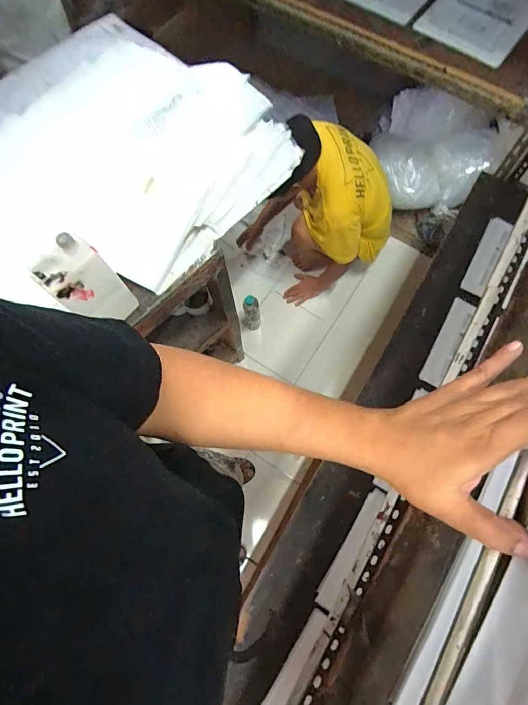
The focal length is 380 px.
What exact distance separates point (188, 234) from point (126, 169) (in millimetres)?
388

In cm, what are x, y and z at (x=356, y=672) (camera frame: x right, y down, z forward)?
(12.8, 44.3, 54.0)

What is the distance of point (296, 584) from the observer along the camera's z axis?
92.1cm

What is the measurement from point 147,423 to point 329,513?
748mm

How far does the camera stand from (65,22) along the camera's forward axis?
4.902 ft

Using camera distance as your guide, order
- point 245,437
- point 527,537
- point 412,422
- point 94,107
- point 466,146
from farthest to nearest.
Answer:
point 466,146
point 94,107
point 245,437
point 412,422
point 527,537

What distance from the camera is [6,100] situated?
3.314 feet

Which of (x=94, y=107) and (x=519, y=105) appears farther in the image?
(x=519, y=105)

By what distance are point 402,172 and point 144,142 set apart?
1256mm

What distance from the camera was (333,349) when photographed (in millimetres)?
1656

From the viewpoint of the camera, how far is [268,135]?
2.709ft

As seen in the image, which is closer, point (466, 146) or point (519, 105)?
point (519, 105)

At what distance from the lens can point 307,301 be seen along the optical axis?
65.96 inches

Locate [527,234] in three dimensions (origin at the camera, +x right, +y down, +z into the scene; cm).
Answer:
(52.0, -23.3, 74.1)

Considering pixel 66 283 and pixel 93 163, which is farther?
pixel 93 163

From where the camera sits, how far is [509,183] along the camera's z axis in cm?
122.5

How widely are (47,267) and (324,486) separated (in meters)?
0.807

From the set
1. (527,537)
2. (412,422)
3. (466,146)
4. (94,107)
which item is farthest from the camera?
(466,146)

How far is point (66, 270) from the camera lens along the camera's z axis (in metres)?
0.556

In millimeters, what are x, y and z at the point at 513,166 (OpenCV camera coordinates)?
(820, -611, 1227)

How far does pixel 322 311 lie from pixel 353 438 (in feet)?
4.442

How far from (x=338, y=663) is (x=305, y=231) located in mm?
1195

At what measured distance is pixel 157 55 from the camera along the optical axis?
2.978ft
